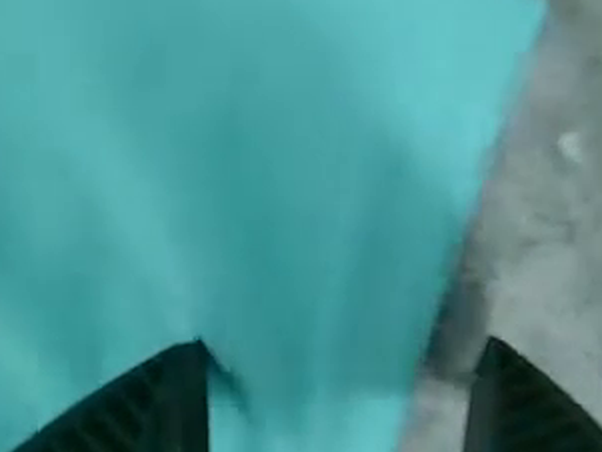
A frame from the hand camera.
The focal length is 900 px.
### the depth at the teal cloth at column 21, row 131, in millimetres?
115

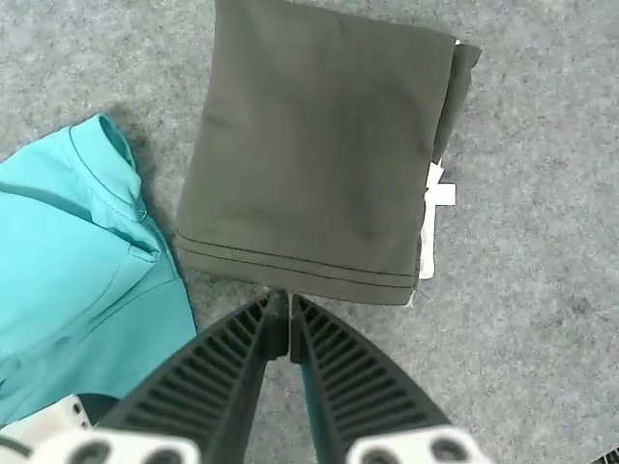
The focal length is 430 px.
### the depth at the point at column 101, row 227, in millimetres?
268

